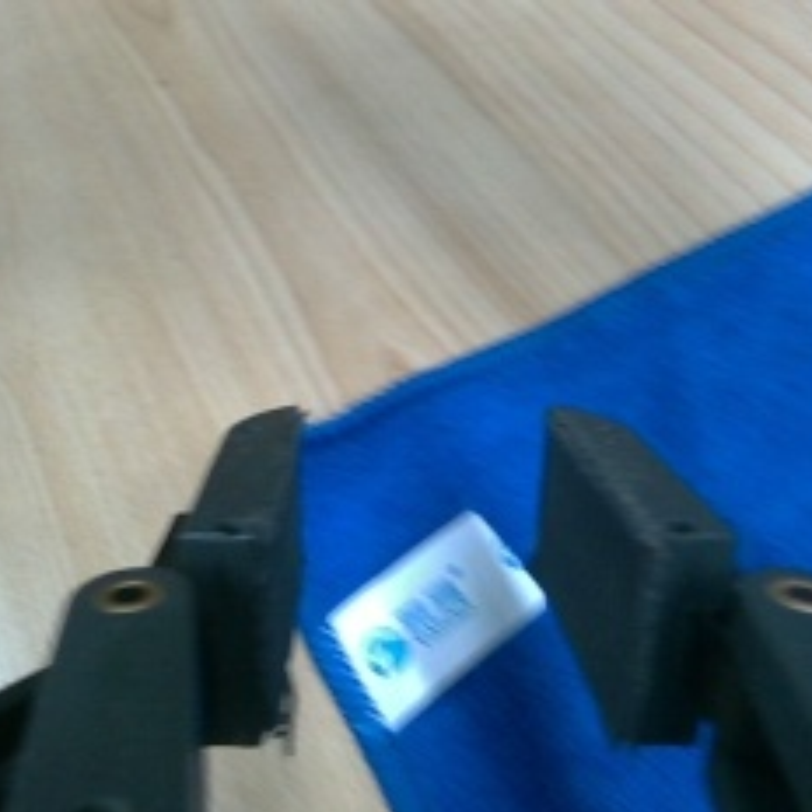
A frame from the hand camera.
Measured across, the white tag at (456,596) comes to 2.1 cm.
